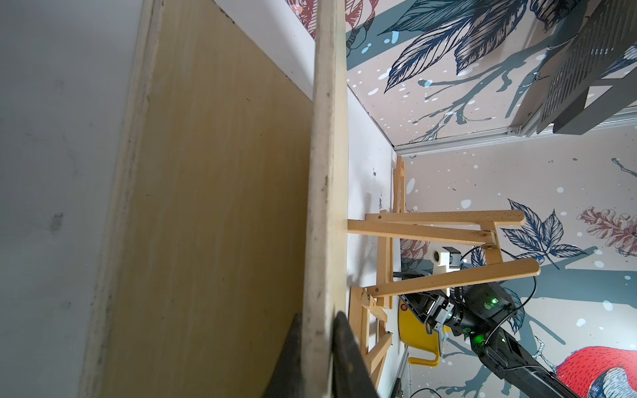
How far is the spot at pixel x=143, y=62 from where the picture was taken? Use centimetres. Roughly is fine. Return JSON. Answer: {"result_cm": 14}
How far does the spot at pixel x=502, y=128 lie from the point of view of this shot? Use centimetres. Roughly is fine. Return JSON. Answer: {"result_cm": 78}
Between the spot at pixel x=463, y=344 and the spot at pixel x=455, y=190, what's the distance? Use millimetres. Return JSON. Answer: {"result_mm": 518}
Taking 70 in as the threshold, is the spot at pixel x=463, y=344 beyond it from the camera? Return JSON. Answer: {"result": false}
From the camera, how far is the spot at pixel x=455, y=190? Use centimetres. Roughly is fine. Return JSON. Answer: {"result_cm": 85}
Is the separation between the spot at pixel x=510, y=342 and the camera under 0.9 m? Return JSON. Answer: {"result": true}
